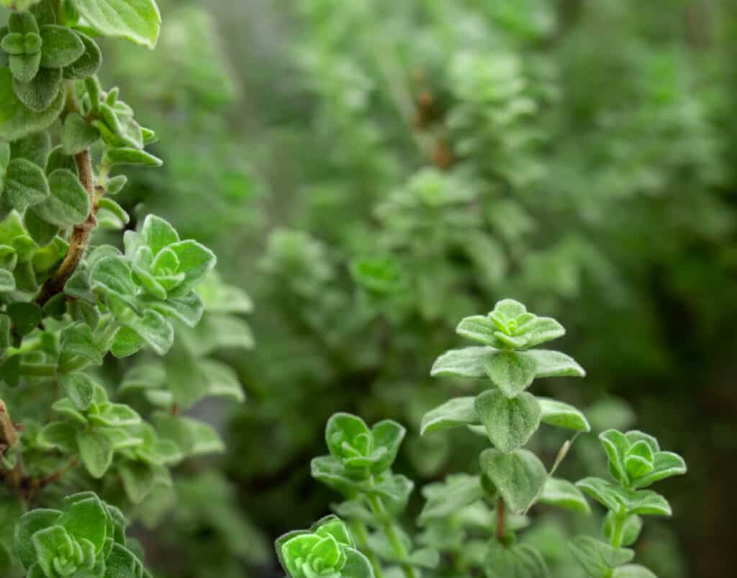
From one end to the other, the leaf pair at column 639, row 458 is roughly 15 mm.
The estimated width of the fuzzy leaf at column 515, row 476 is 12 mm.
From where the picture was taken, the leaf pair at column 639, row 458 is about 219 mm away.
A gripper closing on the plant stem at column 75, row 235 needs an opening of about 3 mm.
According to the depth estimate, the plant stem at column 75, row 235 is 222 mm from the camera.
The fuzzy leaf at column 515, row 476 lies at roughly 226 mm from the camera.
